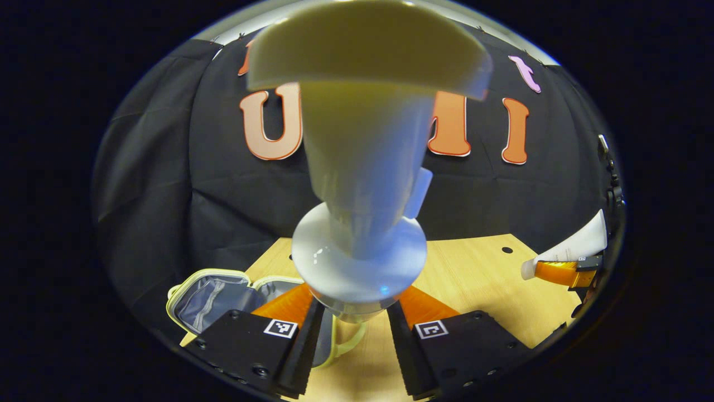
The camera's distance to the spot at pixel (362,306) comes out to 8 centimeters.
Looking through the camera, the spot at pixel (360,328) is about 33 centimeters away.
Of the spot at pixel (221,231) and the spot at pixel (413,324), the one farther from the camera is the spot at pixel (221,231).
The Euclidean distance from the spot at pixel (413,324) to the spot at pixel (389,253) measures 5 centimeters.
Measured from the camera, the spot at pixel (396,293) is 7 centimeters away.
